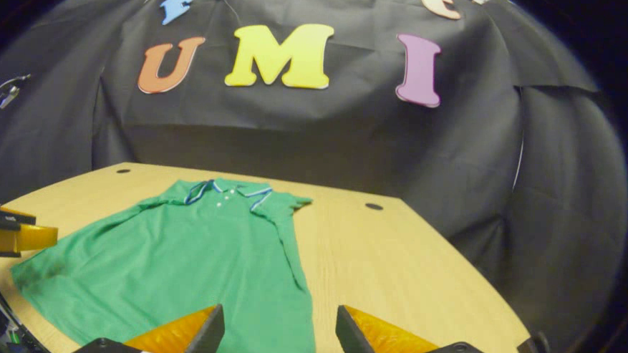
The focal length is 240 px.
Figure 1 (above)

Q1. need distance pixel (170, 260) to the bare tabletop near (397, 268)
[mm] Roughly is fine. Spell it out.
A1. Three hundred forty-six millimetres.

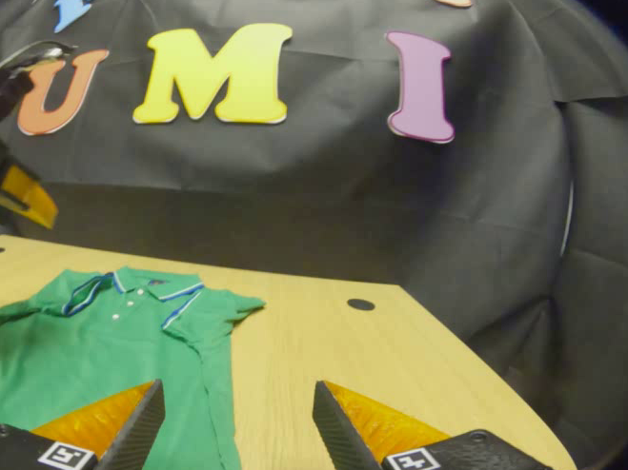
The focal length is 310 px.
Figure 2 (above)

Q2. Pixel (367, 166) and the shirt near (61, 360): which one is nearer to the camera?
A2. The shirt near (61, 360).

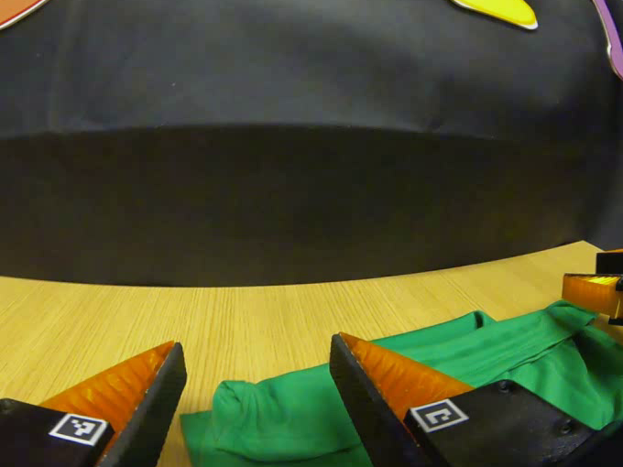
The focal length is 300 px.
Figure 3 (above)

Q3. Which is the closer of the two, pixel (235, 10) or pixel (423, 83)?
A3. Pixel (235, 10).

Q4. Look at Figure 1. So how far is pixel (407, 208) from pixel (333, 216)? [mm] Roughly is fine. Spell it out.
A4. Two hundred seventy-one millimetres.

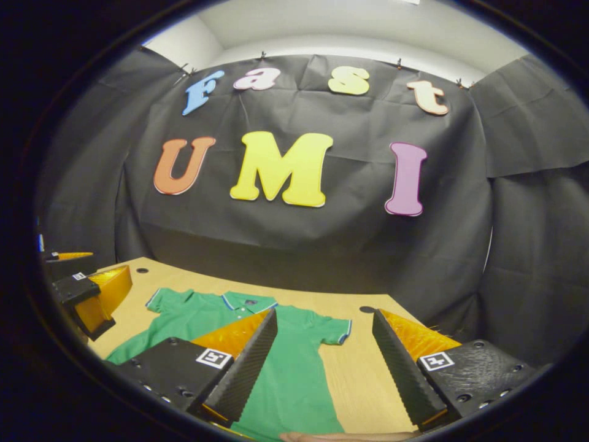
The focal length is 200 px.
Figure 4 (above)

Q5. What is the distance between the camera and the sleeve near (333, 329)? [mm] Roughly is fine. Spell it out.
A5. Four hundred seventeen millimetres.

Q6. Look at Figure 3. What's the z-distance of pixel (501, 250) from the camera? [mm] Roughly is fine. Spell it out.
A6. Three hundred thirty-five millimetres.

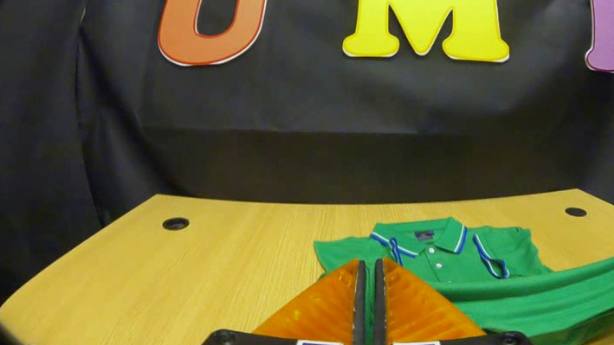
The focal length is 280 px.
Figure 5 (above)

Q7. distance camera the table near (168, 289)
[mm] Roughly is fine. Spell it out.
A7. Three hundred twenty-four millimetres.

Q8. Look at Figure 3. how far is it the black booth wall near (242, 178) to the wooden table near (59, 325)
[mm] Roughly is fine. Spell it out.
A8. Two hundred nineteen millimetres.

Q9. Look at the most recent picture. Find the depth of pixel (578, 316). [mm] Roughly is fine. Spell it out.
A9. One hundred fifty-nine millimetres.

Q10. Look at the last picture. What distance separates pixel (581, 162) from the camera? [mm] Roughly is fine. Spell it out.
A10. Four hundred thirty-two millimetres.

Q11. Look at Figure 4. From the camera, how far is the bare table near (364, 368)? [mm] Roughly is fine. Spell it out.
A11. Two hundred sixty-nine millimetres.

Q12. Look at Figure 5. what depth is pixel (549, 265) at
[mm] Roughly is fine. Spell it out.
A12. Two hundred sixty-eight millimetres.

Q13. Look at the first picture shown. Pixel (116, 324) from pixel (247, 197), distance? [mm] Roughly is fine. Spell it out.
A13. Four hundred thirty-one millimetres.

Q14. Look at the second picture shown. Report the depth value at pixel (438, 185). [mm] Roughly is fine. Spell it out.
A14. Six hundred six millimetres.

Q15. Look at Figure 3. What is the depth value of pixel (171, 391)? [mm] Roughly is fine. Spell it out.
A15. Ninety-seven millimetres.

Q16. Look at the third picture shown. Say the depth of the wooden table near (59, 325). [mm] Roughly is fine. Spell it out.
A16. One hundred seventy millimetres.

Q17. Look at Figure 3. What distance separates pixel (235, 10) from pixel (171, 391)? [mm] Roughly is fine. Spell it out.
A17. Two hundred seventy-three millimetres.

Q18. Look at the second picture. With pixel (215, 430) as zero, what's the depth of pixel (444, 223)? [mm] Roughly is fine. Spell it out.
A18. Four hundred twenty-eight millimetres.

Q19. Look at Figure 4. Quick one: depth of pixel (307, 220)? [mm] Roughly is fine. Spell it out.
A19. Six hundred fifty-one millimetres.

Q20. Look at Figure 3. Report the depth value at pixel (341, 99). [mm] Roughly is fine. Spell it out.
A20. Two hundred seven millimetres.

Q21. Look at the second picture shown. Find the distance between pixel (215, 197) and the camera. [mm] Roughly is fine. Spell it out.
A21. Five hundred eighty-six millimetres.

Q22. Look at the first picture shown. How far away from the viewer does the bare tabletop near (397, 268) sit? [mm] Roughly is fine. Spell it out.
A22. Three hundred twenty-three millimetres.

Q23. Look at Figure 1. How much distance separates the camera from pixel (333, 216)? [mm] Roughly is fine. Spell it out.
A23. Four hundred ninety-nine millimetres.

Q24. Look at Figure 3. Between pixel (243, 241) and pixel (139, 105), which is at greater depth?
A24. Pixel (243, 241).

